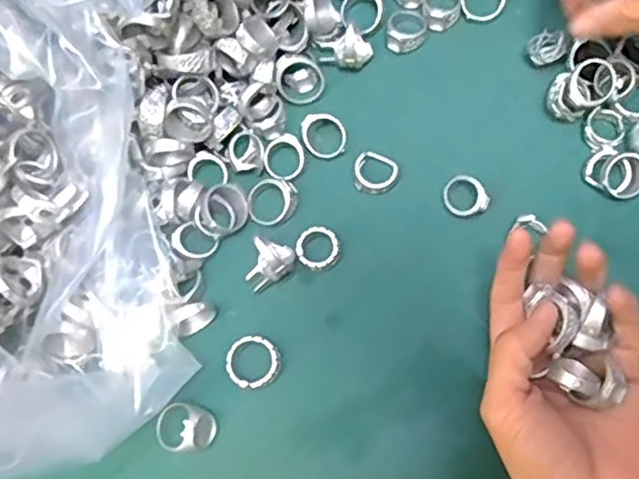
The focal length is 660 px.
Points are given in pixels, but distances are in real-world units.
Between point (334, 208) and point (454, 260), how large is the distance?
0.071m

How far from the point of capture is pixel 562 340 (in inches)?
11.06

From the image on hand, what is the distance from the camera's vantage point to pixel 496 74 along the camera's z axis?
37.1 cm

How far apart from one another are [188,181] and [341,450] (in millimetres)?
166

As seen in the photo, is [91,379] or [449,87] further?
[449,87]

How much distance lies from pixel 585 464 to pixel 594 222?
0.136 m

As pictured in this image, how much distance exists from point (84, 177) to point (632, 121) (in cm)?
28.8

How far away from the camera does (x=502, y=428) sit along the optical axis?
10.50 inches

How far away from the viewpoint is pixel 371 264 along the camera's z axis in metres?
0.355

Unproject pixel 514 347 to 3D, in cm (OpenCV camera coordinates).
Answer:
(8.3, 4.6, 27.0)

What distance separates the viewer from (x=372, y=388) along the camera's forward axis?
0.342 meters

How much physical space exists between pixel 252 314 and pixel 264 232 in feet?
0.147

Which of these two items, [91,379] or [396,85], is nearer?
[91,379]

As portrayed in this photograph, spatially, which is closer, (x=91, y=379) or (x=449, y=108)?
(x=91, y=379)

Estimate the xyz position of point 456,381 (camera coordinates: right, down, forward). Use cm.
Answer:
(7.0, 7.2, 32.9)

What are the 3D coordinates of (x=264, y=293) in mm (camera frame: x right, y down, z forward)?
(-28, 29, 362)

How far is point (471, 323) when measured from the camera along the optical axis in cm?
33.5

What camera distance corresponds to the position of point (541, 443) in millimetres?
259

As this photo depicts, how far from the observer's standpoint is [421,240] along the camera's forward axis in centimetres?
35.2

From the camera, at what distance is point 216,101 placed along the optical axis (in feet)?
1.215

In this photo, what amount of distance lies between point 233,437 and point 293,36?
0.743ft
